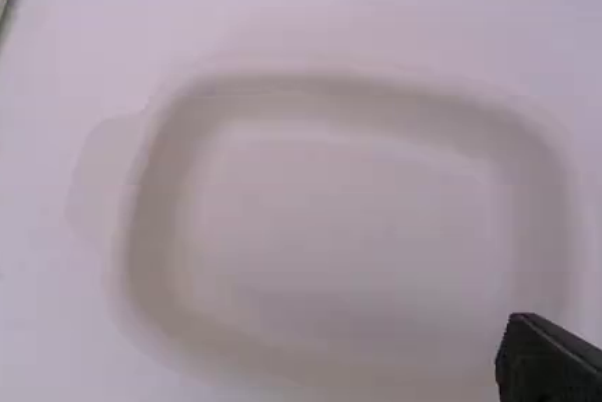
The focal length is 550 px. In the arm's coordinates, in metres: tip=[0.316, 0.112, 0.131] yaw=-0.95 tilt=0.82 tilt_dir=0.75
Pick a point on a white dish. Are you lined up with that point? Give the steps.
White dish: at (350, 91)
Going straight down, the gripper lands at: (297, 349)
Error right in the image ≈ 0.031 m
Error up in the image ≈ 0.113 m
Image right, in the arm's axes = (cos(yaw), sin(yaw)) = (cos(-0.95), sin(-0.95)) = (0.582, -0.813)
Image up, in the arm's axes = (-sin(yaw), cos(yaw)) = (0.813, 0.582)
Move = error right × image right + error up × image up = 0.031 × (0.582, -0.813) + 0.113 × (0.813, 0.582) = (0.110, 0.041) m
New position = tip + move = (0.316, 0.112) + (0.110, 0.041) = (0.426, 0.153) m
Distance to move = √(0.110² + 0.041²) = 0.117 m
Lined up (within 0.02 m)? 0.117 ≥ 0.02, so no
